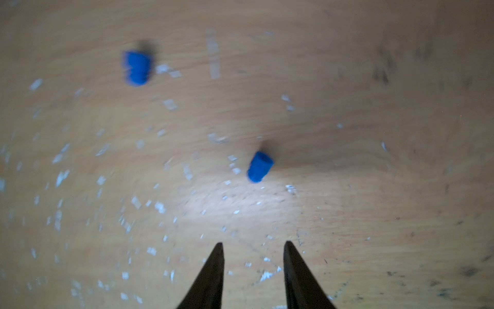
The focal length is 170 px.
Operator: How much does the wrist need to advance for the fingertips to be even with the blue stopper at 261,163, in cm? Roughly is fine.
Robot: The blue stopper at 261,163: 5cm.
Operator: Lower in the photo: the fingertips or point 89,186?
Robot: The fingertips are lower in the photo.
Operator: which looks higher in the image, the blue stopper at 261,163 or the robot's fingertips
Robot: In the image, the blue stopper at 261,163 appears higher than the robot's fingertips.
